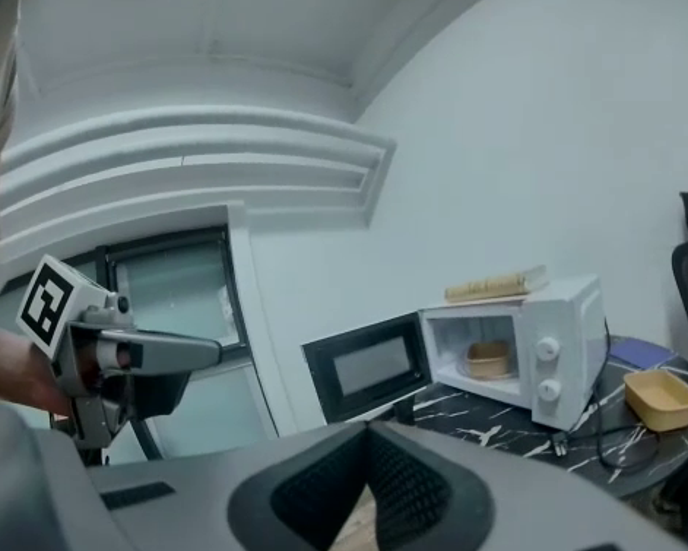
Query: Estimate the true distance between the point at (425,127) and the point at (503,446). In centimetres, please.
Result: 156.4 cm
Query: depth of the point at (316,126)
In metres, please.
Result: 1.194 m
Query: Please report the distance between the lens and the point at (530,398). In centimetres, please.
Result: 29.9 cm
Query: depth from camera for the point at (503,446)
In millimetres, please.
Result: 262 mm
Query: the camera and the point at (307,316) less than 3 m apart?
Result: Yes
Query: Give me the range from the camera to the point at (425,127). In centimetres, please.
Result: 120.6 cm
